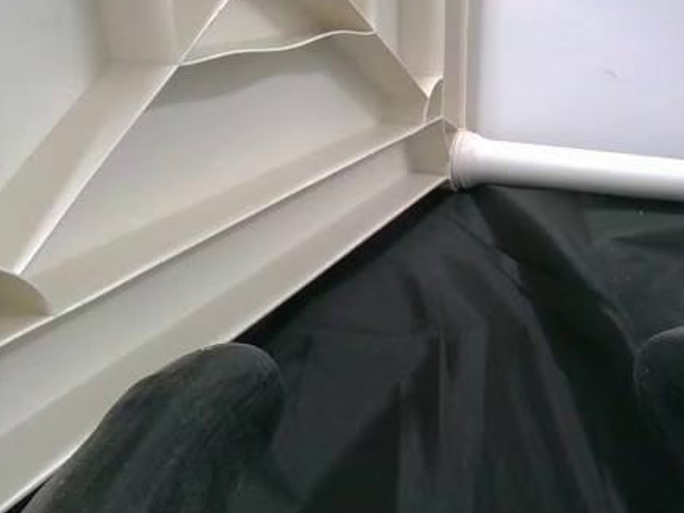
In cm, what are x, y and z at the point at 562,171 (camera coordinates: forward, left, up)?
(50.0, -17.6, 6.8)

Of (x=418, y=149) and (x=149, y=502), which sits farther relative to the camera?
(x=418, y=149)

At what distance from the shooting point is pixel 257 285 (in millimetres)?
380

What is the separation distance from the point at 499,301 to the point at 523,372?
77 mm

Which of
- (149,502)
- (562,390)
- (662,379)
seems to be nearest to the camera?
(149,502)

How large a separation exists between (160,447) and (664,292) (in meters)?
0.370

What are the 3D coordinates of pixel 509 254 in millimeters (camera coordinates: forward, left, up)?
(425, -113, 2)

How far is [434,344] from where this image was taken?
32.2cm

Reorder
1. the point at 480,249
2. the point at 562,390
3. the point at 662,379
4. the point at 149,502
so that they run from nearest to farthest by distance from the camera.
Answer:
1. the point at 149,502
2. the point at 662,379
3. the point at 562,390
4. the point at 480,249

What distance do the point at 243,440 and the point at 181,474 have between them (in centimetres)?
1.4

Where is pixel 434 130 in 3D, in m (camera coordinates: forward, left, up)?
(0.501, -0.073, 0.098)

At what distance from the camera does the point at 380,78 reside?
491 mm

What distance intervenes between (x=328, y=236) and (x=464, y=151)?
14.0 cm

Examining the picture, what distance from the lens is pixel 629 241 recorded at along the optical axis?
44.4cm

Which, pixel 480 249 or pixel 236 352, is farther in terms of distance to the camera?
pixel 480 249

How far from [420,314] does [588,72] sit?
0.254 m

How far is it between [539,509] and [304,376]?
4.98 inches

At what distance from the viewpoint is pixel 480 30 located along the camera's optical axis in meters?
0.476

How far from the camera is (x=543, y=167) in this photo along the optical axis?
1.643ft

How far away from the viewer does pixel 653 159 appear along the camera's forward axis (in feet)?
1.586

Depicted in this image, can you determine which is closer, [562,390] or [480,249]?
[562,390]

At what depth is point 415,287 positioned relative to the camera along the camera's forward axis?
15.17 inches

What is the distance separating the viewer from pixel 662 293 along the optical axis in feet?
1.208
